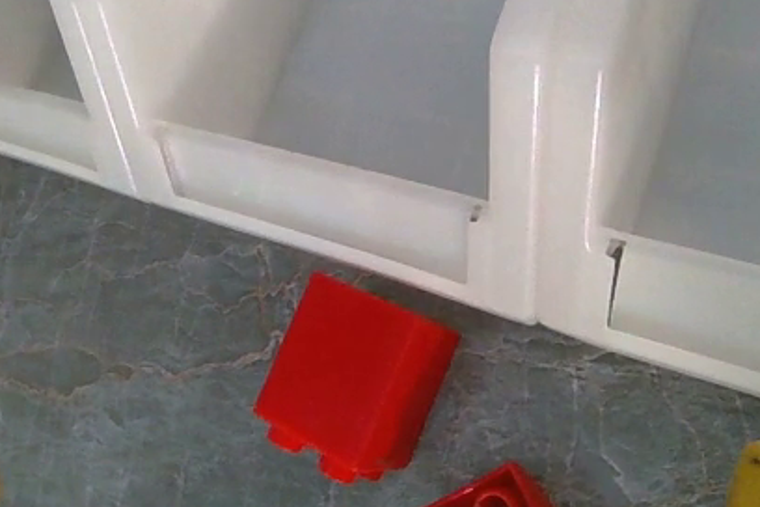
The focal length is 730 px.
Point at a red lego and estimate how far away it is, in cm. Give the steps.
Position in the image: (360, 364)
Opposite edges: (320, 460), (388, 303)
Span in pixels = √((388 − 320)² + (460 − 303)²) = 171 px
Actual span ≈ 3.9 cm
Distance = focal length × actual span ÷ span in pixels = 730 × 3.9 ÷ 171 = 16.6 cm
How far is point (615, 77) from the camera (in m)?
0.12
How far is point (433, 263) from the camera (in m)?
0.17
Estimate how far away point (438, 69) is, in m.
0.22
